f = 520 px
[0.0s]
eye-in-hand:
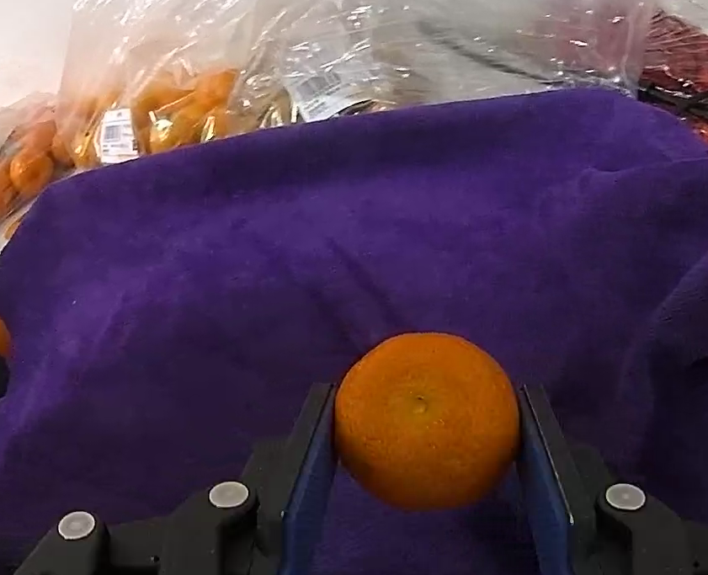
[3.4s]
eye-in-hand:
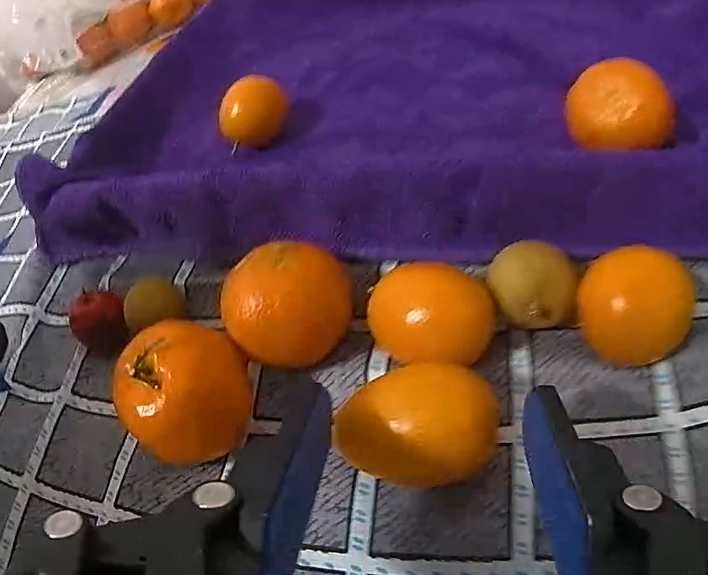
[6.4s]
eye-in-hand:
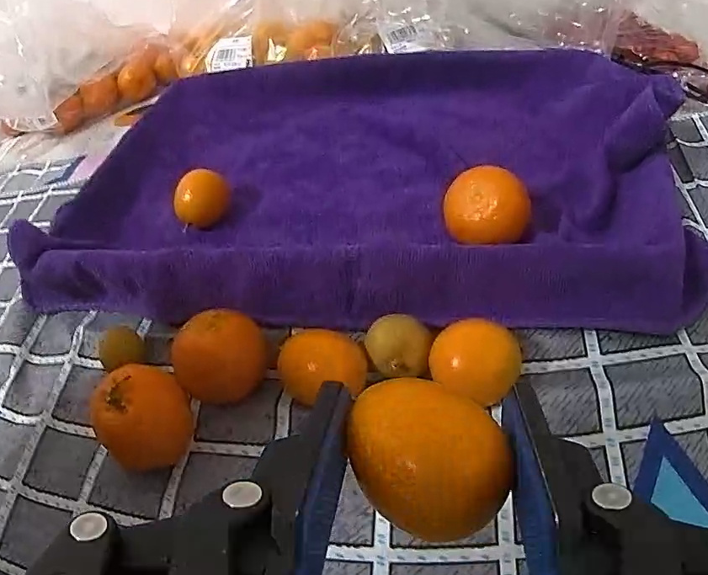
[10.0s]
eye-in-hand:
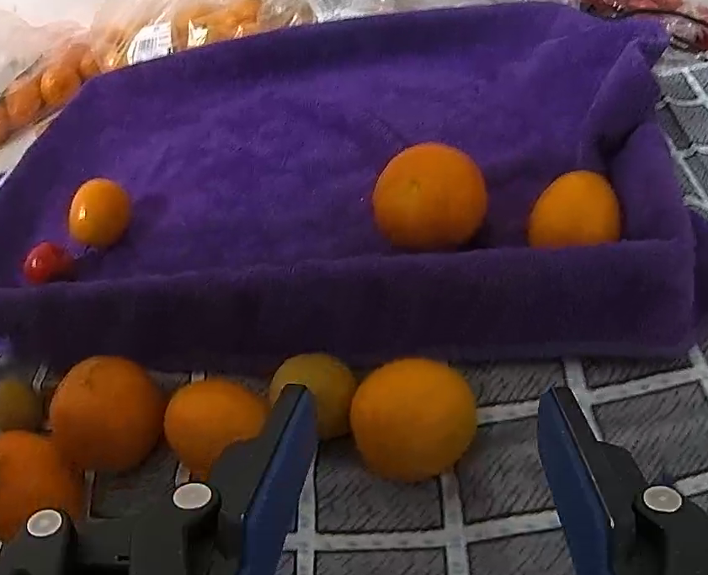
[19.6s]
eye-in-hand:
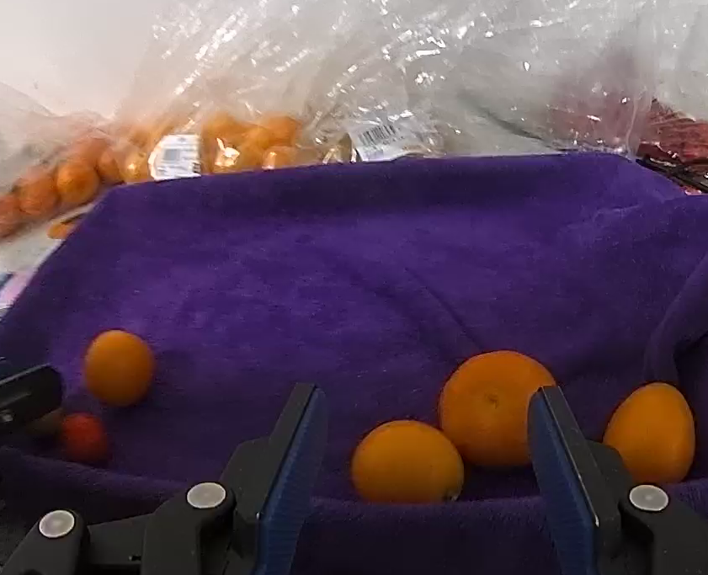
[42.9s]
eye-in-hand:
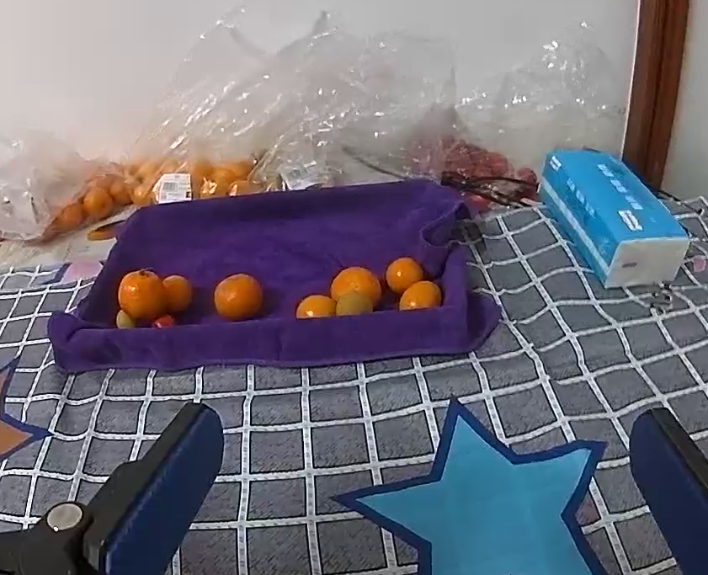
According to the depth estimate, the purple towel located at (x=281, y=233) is 53.7 centimeters from the camera.
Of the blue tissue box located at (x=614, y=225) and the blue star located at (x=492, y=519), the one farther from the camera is the blue tissue box.
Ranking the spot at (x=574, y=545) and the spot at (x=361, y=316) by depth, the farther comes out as the spot at (x=361, y=316).
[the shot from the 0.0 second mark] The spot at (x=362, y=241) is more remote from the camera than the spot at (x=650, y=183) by 7.5 centimeters.
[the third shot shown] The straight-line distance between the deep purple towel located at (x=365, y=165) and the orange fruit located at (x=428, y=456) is 24.0 centimeters.
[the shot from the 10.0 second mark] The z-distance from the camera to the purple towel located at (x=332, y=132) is 25.9 centimeters.
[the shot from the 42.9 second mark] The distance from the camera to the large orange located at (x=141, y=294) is 40.2 centimeters.
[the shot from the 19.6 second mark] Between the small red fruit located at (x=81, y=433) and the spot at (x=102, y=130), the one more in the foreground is the small red fruit located at (x=81, y=433).
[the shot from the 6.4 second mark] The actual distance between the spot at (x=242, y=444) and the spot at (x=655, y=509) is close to 16.7 centimeters.
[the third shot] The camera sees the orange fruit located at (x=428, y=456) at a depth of 9.2 centimeters.
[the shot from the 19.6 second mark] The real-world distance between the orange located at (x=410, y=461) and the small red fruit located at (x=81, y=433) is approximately 13.2 centimeters.
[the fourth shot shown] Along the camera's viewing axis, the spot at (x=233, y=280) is 15.8 centimeters out.
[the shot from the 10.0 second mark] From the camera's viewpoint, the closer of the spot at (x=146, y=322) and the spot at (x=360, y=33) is the spot at (x=146, y=322).
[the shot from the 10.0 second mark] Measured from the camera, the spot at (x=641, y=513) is 6.7 centimeters away.
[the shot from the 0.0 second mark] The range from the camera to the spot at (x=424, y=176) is 22.9 centimeters.
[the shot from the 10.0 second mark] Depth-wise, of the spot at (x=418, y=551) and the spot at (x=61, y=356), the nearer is the spot at (x=418, y=551).
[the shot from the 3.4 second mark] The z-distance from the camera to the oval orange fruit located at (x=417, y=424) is 11.8 centimeters.
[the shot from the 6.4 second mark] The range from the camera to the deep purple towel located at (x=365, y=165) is 30.8 centimeters.
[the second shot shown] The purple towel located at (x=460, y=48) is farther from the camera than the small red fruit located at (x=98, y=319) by 6.6 centimeters.
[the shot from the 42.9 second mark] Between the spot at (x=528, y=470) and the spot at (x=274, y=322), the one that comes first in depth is the spot at (x=528, y=470).
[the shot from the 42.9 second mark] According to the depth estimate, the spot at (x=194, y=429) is 10.4 centimeters from the camera.
